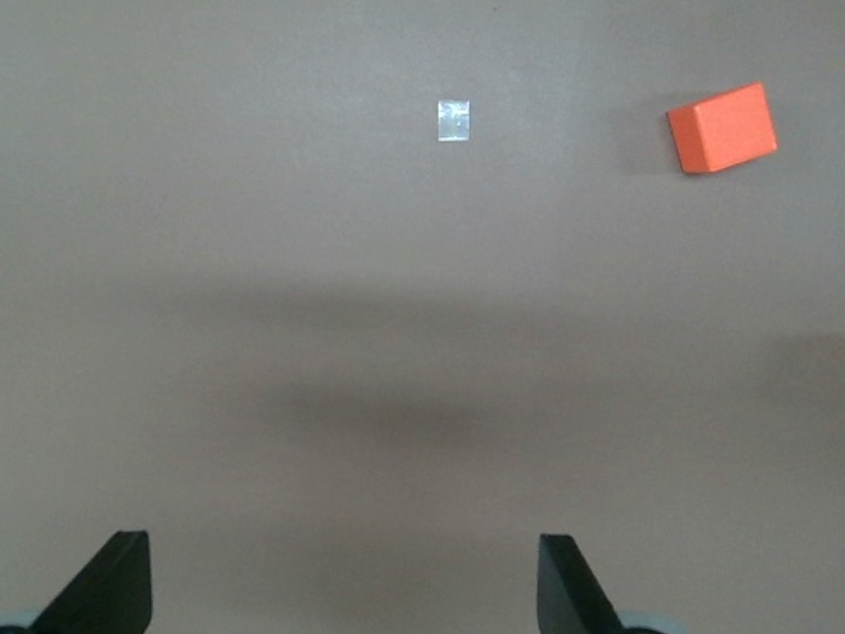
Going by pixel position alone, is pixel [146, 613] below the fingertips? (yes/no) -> Yes
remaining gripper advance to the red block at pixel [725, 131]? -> 30.8 centimetres
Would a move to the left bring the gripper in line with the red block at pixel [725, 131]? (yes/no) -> No
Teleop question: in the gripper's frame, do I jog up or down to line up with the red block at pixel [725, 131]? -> Up
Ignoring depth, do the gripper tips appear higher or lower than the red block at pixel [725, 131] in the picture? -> Lower
